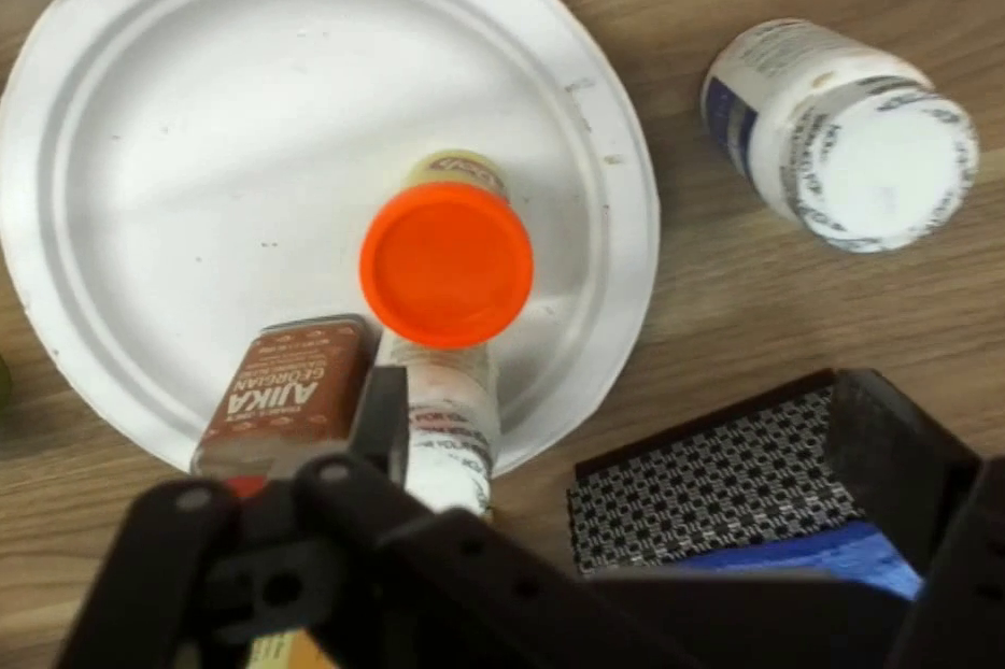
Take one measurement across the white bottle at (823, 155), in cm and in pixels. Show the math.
True span ≈ 4.4 cm
Edges: (786, 218), (886, 53)
Apparent span = √((886 − 786)² + (218 − 53)²) = 193 px
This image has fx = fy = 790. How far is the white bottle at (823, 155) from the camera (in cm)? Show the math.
Distance from the camera = focal length × true span / apparent span = 790 × 4.4 / 193 = 18.0 cm
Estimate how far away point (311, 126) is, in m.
0.262
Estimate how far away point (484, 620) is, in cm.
8.1
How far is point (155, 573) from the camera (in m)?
0.093
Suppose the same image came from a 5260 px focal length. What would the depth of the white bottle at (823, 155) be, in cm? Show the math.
Distance from the camera = focal length × true span / apparent span = 5260 × 4.4 / 193 = 119.9 cm
